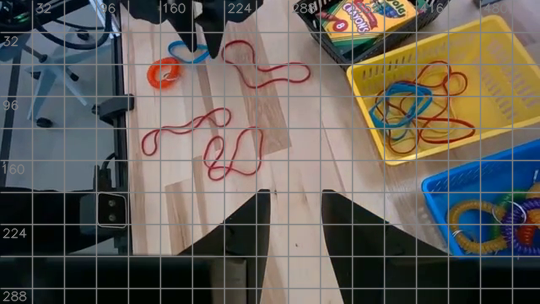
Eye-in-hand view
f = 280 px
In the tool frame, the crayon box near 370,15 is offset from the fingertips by 11cm right, 9cm up and 26cm forward.
